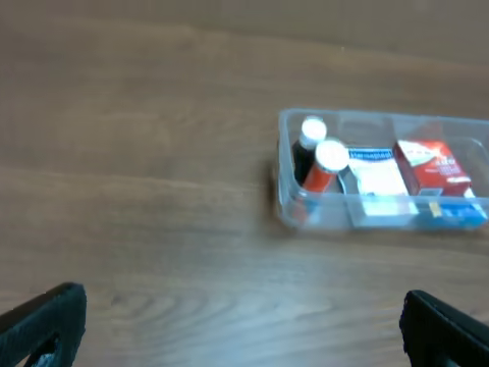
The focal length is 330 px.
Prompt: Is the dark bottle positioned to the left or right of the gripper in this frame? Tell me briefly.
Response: Should be right.

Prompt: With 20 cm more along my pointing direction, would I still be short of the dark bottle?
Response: yes

